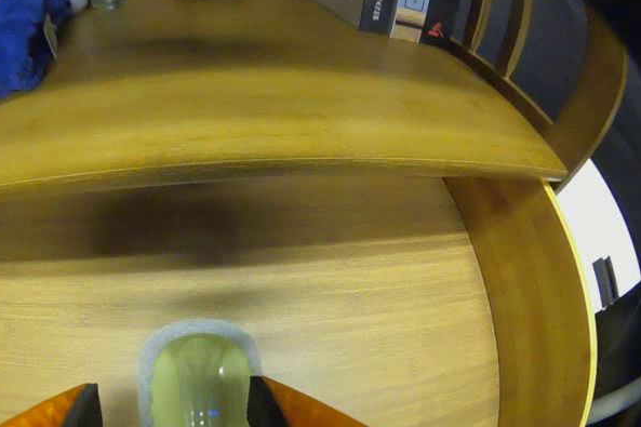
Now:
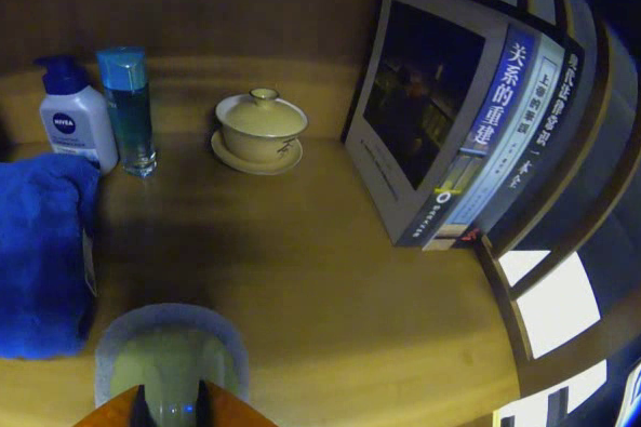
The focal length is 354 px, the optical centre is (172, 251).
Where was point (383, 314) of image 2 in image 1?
[361, 61]
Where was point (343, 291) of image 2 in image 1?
[312, 46]
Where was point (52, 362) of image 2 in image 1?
[4, 113]
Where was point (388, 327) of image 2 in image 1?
[371, 69]
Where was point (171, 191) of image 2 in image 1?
[138, 18]
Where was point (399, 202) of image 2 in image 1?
out of view
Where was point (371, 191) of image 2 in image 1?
[329, 10]
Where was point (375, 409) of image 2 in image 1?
[387, 120]
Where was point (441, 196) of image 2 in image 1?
out of view
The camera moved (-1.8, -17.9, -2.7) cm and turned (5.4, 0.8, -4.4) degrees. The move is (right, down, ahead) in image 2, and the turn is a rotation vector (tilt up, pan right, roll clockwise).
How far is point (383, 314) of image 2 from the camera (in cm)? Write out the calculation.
In image 1: (361, 61)
Lens distortion: too large to triangulate
Depth ≈ 23.2 cm
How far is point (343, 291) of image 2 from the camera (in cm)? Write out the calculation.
In image 1: (312, 46)
Lens distortion: too large to triangulate
Depth ≈ 24.7 cm
